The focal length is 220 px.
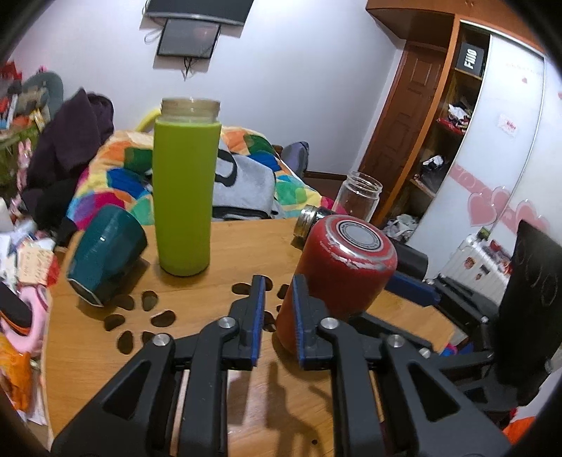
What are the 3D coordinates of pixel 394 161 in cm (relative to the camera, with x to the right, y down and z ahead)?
(122.2, -70.7, 202.6)

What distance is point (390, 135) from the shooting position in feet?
6.609

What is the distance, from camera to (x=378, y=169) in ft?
7.310

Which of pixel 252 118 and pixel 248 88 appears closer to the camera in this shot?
pixel 248 88

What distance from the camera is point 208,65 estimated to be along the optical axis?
1178 millimetres

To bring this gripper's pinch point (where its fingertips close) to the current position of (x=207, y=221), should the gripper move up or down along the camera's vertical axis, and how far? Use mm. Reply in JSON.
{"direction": "up", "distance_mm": 40}

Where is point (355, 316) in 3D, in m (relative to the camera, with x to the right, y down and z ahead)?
(0.042, 0.051, 0.111)

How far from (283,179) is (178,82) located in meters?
1.220

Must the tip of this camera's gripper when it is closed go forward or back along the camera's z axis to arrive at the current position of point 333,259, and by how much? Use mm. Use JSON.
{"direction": "back", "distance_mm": 21}

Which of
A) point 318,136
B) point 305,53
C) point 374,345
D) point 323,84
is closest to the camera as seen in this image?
point 374,345

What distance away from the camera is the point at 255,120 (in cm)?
165.9

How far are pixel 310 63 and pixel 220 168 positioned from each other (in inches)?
64.96

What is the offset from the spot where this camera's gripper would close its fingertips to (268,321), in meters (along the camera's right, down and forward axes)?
(-0.013, 0.061, 0.075)

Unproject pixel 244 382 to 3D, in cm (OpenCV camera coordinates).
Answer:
(-3.0, 12.8, 14.3)

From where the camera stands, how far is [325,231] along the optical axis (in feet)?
0.396

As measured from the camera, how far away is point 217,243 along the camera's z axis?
0.286m

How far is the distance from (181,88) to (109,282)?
1603mm

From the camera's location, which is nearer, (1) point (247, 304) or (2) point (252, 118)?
(1) point (247, 304)

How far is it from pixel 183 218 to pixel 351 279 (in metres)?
0.153

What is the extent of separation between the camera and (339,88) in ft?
5.730

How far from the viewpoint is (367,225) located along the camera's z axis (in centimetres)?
14.0

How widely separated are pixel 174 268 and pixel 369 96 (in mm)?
2533

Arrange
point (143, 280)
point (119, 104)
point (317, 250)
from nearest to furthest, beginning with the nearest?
point (317, 250)
point (143, 280)
point (119, 104)

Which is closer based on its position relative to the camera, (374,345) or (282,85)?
(374,345)

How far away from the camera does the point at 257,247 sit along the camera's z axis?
30.1 cm

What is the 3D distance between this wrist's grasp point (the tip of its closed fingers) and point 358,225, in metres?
0.062

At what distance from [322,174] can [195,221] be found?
2.355 metres
